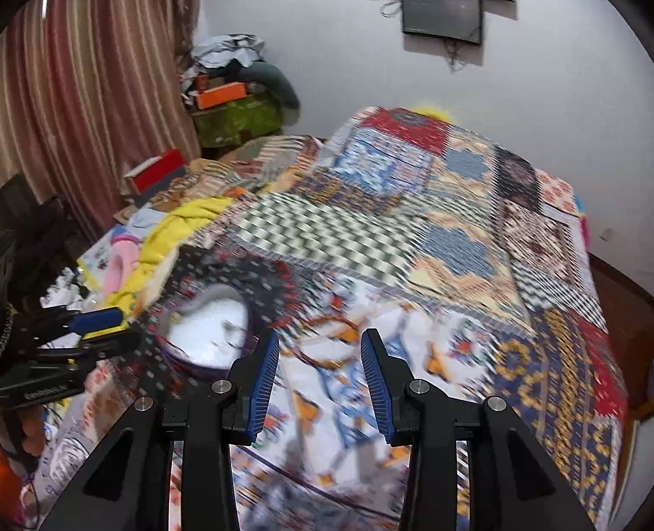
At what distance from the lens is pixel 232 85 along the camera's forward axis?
1188mm

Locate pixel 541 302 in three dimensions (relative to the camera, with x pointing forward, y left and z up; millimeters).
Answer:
(276, -299, -49)

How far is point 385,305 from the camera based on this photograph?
0.26 metres

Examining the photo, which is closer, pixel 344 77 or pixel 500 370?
pixel 500 370

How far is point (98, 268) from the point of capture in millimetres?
643

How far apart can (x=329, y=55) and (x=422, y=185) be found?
1.25 metres

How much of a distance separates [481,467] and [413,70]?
5.087 feet

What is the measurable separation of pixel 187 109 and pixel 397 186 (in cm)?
161.3

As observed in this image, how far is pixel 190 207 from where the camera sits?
50.0 cm

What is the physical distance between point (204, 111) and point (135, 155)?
1.798 feet

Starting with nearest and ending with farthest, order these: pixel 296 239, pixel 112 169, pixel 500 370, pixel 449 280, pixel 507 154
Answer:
pixel 500 370
pixel 449 280
pixel 296 239
pixel 507 154
pixel 112 169

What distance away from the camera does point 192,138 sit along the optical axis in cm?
151.1

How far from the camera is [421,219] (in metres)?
0.41

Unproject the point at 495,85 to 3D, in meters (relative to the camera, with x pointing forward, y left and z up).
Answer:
(0.885, -0.849, 0.898)

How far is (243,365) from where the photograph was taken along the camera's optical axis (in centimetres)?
8.9

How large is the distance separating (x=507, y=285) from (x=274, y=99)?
1.73 meters

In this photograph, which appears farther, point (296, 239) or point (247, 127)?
point (247, 127)

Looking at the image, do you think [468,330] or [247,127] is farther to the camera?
[247,127]

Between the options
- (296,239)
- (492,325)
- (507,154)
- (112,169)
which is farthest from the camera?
(112,169)

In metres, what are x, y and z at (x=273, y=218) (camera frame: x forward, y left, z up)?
(0.379, 0.078, 0.070)

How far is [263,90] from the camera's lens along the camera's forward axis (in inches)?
53.34

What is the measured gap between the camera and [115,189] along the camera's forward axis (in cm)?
124.1

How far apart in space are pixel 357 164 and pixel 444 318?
1.425ft
